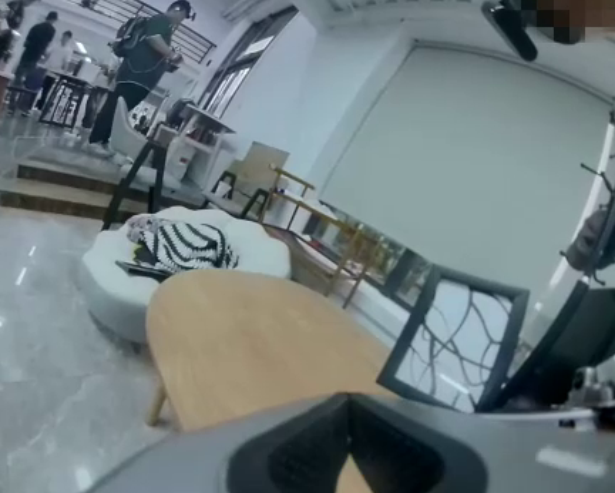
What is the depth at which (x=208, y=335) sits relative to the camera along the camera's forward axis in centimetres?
27.3

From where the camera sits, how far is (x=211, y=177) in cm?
233.2

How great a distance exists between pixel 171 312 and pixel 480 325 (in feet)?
1.229

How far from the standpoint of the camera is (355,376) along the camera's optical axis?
33.0 centimetres

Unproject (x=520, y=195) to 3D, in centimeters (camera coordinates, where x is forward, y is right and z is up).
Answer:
(89.5, 119.4, 35.1)

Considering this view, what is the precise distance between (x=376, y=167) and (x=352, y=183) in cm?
21.5

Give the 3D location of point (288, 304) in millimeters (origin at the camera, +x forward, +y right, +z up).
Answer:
(482, -46, -131)

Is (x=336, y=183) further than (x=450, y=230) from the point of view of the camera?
Yes

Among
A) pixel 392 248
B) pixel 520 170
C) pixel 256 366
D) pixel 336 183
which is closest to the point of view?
pixel 256 366

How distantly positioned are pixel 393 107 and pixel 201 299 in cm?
188.9

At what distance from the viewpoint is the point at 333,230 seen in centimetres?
213.2

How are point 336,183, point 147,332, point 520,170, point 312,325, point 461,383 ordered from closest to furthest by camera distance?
point 461,383 < point 147,332 < point 312,325 < point 520,170 < point 336,183

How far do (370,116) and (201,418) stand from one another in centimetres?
203.3

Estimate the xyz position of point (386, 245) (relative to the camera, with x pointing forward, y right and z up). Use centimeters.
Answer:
(157.7, 59.9, 1.6)

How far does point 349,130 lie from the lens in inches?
65.50

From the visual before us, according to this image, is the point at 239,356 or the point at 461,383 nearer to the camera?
the point at 461,383

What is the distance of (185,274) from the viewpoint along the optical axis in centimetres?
38.4

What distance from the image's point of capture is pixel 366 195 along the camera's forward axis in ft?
5.016

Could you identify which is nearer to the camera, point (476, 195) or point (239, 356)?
point (239, 356)

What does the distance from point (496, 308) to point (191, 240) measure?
995 millimetres

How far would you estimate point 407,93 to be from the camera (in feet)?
4.842

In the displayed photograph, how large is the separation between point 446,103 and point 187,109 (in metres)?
2.356

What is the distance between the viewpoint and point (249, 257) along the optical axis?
986 millimetres
